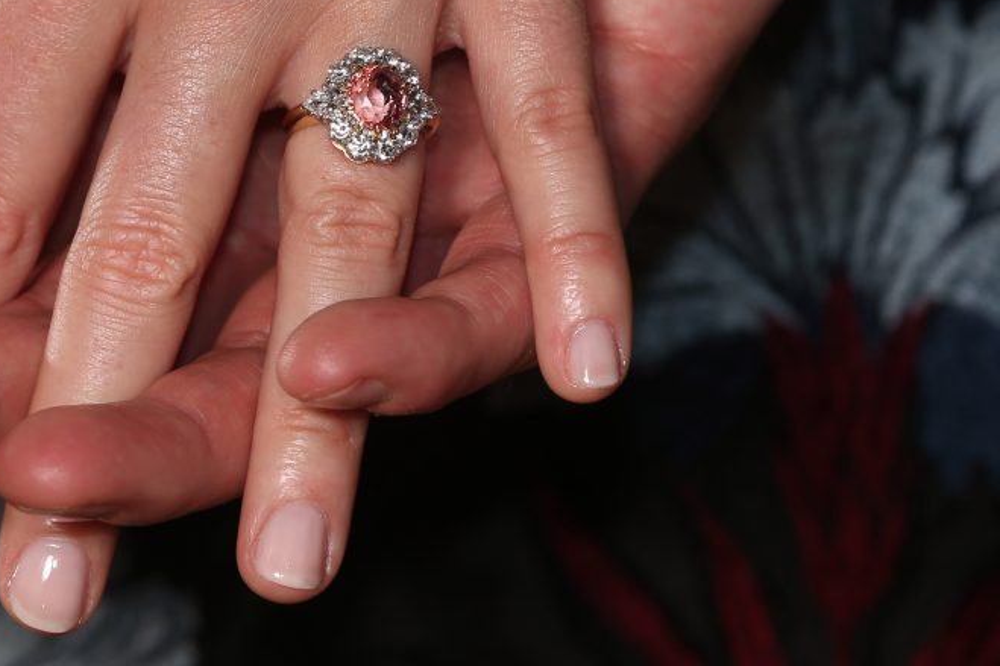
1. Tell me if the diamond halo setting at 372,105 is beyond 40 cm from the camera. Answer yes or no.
no
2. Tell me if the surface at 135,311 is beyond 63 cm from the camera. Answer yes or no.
no
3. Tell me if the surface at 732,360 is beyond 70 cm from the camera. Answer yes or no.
no
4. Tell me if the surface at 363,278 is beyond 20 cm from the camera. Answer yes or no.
yes
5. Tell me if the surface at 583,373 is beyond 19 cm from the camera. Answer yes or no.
yes
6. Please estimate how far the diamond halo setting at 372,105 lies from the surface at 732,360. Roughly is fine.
approx. 7 cm
